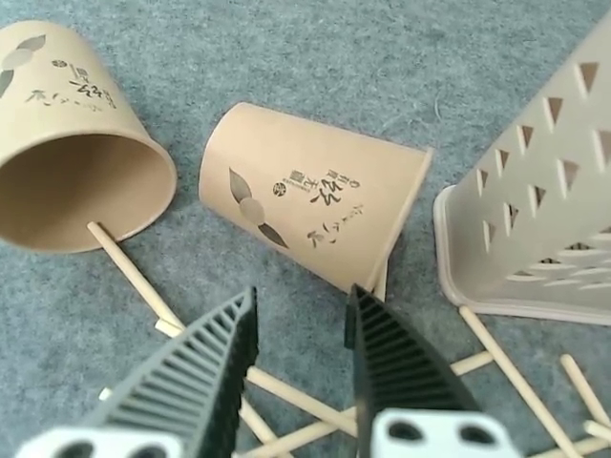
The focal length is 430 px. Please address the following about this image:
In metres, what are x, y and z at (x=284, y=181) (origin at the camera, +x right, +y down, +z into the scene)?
(-0.008, -0.019, 0.166)

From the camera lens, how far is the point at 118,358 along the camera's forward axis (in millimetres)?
186

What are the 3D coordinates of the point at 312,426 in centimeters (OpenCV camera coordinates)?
(0.3, 8.1, 17.8)

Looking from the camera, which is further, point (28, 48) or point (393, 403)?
point (28, 48)

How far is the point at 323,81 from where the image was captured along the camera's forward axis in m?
0.261

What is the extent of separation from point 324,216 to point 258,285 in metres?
0.061

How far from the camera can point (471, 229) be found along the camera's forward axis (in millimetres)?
197

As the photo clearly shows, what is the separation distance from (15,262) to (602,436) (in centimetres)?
27.4

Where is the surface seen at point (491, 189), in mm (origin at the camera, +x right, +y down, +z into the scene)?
(79, -17, 182)

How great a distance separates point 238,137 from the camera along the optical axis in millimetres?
176

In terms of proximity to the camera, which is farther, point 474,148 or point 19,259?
point 474,148

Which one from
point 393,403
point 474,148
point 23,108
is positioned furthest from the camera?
point 474,148

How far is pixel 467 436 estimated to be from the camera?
0.074 metres

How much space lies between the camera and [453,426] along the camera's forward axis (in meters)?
0.074

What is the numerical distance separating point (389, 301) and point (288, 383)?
0.201ft

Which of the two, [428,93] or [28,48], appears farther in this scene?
[428,93]

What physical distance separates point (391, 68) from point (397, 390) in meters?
0.230

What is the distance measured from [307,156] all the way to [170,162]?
2.34 inches

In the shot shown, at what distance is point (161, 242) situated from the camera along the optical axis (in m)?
0.208

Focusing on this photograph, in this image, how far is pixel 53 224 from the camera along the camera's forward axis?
0.650 feet

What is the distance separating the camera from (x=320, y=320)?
0.202m

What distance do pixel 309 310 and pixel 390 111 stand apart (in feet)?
0.430

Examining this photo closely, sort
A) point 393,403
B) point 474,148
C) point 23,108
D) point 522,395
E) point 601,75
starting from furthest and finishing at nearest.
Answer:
1. point 474,148
2. point 522,395
3. point 23,108
4. point 601,75
5. point 393,403
